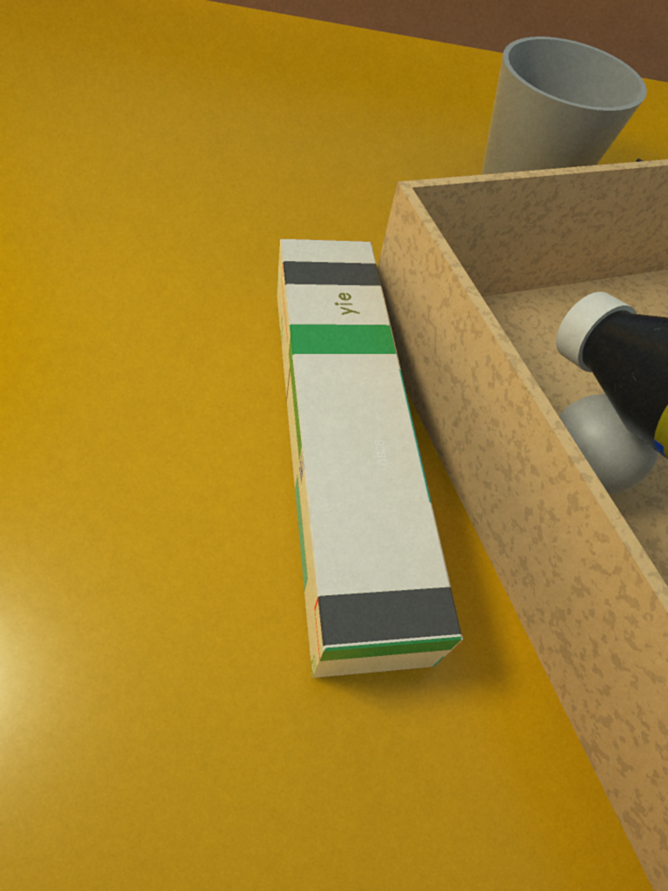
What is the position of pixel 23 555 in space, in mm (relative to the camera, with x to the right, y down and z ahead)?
(-115, 41, 223)

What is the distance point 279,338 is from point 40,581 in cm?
15.4

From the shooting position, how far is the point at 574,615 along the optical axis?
20.0cm

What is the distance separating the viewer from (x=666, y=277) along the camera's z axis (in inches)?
14.38

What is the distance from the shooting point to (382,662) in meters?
0.20

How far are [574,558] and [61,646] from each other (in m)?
0.17

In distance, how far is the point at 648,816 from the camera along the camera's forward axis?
0.608ft

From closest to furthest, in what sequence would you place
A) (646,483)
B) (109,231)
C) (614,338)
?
1. (614,338)
2. (646,483)
3. (109,231)

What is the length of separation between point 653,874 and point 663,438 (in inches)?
5.43

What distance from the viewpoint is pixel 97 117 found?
38.8 centimetres

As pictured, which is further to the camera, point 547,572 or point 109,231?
point 109,231

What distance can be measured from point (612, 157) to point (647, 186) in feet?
0.55

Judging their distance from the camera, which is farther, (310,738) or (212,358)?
(212,358)

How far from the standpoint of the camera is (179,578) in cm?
22.6

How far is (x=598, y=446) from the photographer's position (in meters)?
0.24

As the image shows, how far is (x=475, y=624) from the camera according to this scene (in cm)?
23.1

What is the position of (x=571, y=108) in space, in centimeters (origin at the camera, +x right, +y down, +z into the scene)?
(12.4, -17.5, 31.4)
